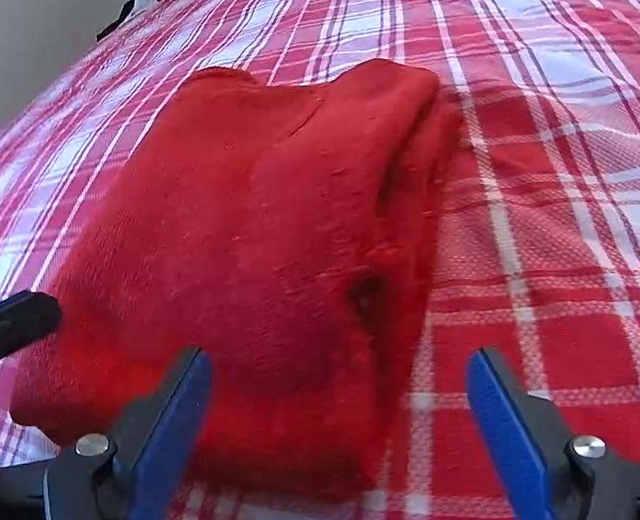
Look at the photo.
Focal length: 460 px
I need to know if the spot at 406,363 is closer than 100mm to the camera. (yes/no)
no
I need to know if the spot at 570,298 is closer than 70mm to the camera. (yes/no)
no
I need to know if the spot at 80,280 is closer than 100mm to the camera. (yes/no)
no
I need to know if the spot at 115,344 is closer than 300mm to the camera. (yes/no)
yes
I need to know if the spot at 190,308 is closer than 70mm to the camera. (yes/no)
no
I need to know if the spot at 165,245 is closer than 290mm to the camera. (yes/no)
yes
